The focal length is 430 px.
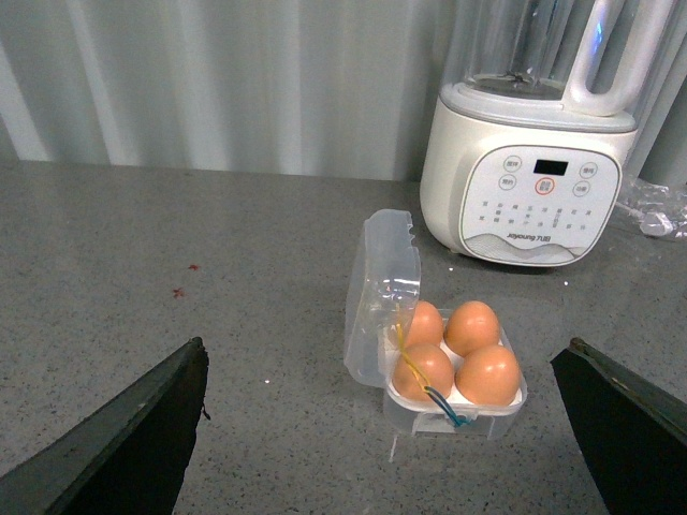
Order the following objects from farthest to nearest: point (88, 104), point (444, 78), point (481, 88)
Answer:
point (88, 104)
point (444, 78)
point (481, 88)

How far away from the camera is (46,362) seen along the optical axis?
0.340 metres

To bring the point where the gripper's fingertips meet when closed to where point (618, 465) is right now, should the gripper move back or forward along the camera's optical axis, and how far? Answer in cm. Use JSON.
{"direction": "back", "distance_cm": 2.1}

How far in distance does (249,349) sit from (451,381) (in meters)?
0.171

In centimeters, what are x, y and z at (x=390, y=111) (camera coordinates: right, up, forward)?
(7.2, 23.4, 65.5)

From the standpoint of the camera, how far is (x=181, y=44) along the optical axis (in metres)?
0.613

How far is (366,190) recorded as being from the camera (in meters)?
0.697

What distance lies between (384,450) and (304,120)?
1.702 feet

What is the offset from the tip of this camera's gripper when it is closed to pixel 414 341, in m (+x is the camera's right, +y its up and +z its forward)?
(0.044, -0.036, 0.216)

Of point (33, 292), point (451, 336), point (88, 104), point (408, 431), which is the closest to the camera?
point (408, 431)

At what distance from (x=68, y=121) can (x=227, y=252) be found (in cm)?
40.8

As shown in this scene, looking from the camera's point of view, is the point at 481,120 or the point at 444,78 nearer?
the point at 481,120

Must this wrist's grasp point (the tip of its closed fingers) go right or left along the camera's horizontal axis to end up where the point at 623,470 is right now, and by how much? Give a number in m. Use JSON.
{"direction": "right", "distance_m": 0.044}

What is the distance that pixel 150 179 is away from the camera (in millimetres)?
689

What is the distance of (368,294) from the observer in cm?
25.0

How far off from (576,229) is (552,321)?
0.333 feet

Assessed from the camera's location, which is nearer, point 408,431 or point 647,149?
point 408,431

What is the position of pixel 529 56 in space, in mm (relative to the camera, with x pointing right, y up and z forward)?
(216, 241, 492)

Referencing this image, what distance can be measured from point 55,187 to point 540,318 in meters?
0.689

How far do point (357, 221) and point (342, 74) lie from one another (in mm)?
225

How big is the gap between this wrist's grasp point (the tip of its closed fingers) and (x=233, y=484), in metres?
0.213

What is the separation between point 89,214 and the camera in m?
0.567

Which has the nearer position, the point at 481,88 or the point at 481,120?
the point at 481,120

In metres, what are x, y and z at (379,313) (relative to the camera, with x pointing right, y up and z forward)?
(0.022, -0.030, 0.255)

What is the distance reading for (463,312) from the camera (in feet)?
1.092

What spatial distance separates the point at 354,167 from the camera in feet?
2.295

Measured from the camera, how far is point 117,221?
552mm
